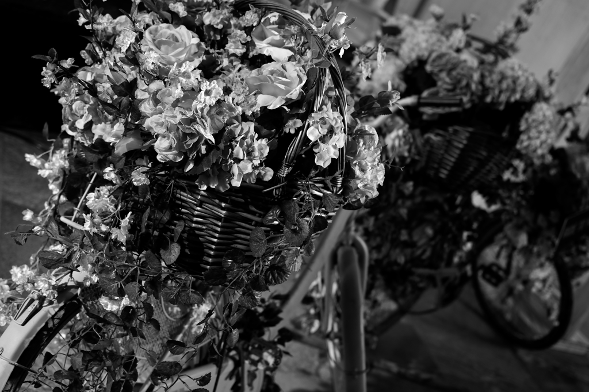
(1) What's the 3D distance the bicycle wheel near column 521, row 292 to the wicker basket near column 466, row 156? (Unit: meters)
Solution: 0.84 metres
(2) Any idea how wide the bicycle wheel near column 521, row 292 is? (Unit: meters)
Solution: 0.40 metres
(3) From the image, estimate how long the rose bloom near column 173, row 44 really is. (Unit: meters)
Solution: 0.09 metres
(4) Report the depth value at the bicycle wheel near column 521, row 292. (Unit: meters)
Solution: 2.22 metres
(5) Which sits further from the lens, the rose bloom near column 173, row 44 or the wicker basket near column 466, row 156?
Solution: The wicker basket
